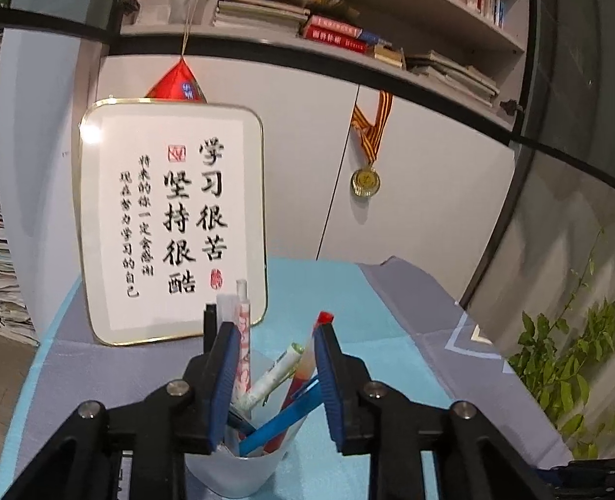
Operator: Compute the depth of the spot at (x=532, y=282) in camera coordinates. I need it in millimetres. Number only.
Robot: 701
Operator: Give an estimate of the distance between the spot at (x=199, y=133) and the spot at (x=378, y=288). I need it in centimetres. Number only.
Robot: 33
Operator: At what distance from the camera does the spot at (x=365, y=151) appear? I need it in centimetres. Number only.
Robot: 58
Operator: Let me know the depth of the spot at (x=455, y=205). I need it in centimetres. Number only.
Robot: 71
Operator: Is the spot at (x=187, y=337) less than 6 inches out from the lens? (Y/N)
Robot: N
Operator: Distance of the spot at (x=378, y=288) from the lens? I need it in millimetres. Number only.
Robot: 453
